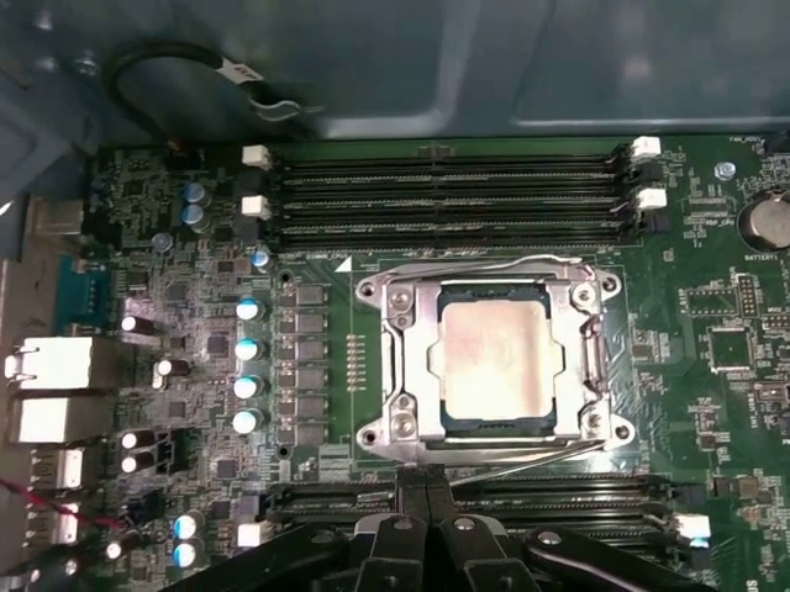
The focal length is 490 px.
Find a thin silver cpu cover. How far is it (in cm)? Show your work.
Location: (412, 358)
Edges: (382, 369), (604, 355)
Size in the image = sqrt((604 - 382)^2 + (369 - 355)^2) = 222 px
True size: about 8.2 cm
Depth = focal length * true size / size in the image = 490 * 8.2 / 222 = 18.1 cm
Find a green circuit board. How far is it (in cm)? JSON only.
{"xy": [730, 358], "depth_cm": 18.6}
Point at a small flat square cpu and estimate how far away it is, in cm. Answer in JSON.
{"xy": [494, 360], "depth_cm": 17.8}
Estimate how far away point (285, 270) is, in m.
0.192
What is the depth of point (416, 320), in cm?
18.3
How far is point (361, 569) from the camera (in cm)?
8.8
